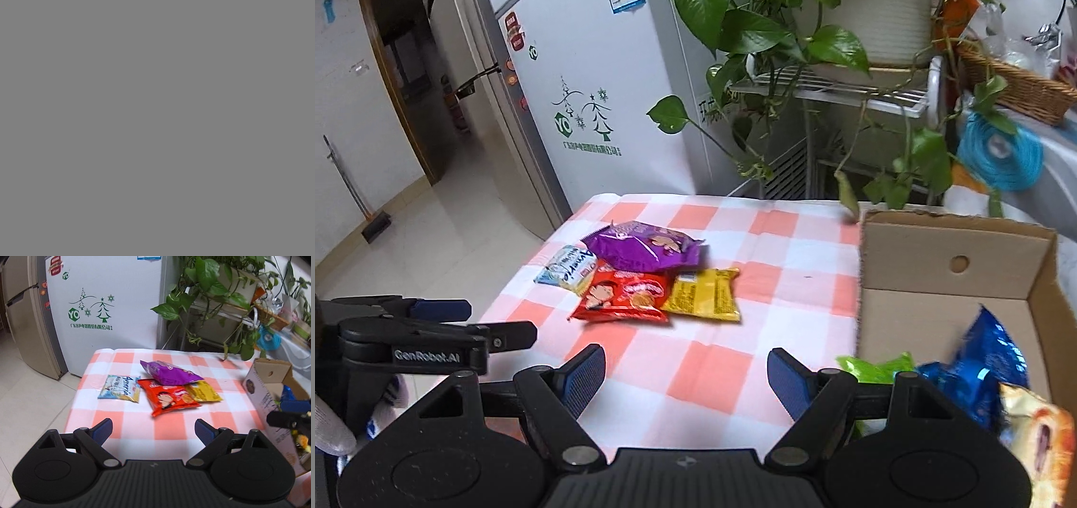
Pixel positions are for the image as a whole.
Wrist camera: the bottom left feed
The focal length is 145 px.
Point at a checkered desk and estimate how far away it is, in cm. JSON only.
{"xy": [170, 430], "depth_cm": 23.8}
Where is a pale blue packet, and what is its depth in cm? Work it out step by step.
Position in the image: (120, 388)
Edge pixels: (103, 385), (140, 389)
Span in pixels = sqrt((140 - 103)**2 + (389 - 385)**2) = 37 px
Real span ~ 7.6 cm
Depth = focal length * real span / span in pixels = 145 * 7.6 / 37 = 29.8 cm
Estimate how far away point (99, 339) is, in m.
0.491
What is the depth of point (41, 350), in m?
0.572
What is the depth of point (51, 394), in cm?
64.0
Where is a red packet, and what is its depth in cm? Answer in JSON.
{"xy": [169, 398], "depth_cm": 25.1}
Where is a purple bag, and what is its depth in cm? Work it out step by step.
Position in the image: (169, 373)
Edge pixels: (166, 385), (173, 365)
Span in pixels = sqrt((173 - 166)**2 + (385 - 365)**2) = 21 px
Real span ~ 4.1 cm
Depth = focal length * real span / span in pixels = 145 * 4.1 / 21 = 28.3 cm
